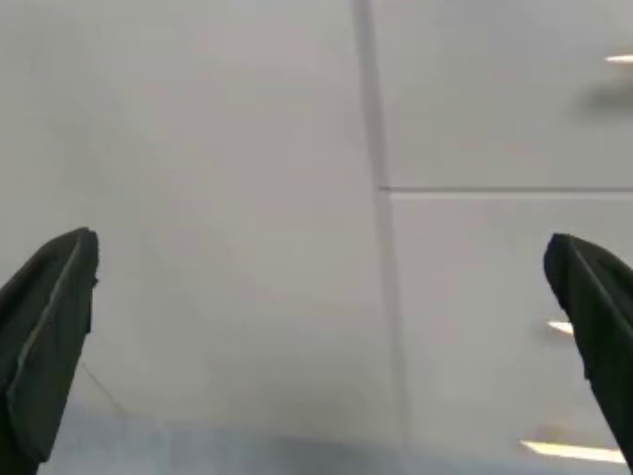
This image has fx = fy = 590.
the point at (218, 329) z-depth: 23.9 inches.
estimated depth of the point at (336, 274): 20.2 inches.
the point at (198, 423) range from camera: 31.4 inches.
